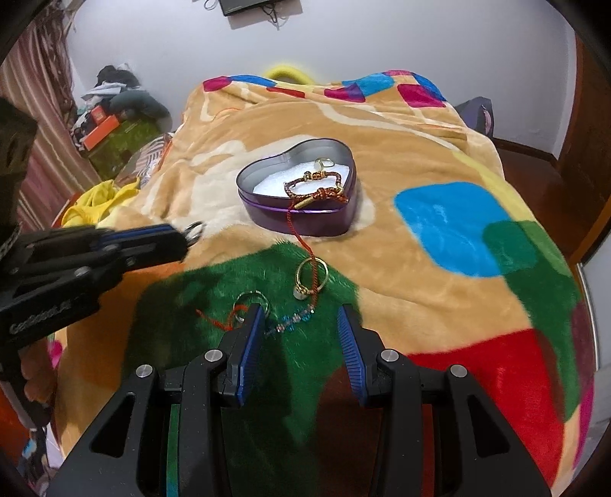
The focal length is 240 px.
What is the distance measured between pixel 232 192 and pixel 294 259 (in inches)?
5.08

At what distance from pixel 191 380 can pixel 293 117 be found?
1.021ft

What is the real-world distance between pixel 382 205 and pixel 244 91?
54.0 cm

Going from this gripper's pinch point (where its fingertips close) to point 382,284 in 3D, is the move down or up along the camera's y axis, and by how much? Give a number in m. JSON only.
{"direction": "up", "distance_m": 0.019}

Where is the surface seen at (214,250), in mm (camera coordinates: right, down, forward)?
(-65, -2, 175)

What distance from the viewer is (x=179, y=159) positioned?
1.004 ft

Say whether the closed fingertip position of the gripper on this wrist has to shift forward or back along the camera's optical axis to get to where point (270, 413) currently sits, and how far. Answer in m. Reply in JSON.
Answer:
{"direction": "back", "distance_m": 0.035}

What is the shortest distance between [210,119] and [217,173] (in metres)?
0.358

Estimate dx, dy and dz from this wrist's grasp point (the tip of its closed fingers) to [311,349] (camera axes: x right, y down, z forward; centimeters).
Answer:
(0.6, 1.3, -1.5)

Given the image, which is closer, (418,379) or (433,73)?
(418,379)

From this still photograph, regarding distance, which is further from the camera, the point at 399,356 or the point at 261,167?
the point at 261,167

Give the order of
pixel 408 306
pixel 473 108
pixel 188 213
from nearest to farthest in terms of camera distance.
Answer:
pixel 408 306, pixel 188 213, pixel 473 108

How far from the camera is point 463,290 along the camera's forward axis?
0.111 metres

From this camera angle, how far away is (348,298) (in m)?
0.122

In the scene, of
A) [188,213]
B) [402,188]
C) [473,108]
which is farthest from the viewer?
[473,108]

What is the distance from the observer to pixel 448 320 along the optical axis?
0.101 metres

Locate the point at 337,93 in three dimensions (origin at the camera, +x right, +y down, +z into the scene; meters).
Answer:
(0.115, -0.466, 0.569)

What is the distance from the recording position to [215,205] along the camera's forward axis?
225 millimetres

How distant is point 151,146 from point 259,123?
0.982 metres

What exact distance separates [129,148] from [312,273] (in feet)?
5.692

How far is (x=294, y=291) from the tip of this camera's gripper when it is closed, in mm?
16

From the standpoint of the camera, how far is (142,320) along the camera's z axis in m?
0.133

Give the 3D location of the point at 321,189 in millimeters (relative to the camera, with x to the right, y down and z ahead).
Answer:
(14, -36, 131)

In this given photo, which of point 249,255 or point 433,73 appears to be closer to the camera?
point 249,255

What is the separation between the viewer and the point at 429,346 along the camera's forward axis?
0.095m

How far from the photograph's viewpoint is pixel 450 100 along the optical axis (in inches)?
38.36

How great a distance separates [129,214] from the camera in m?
0.195
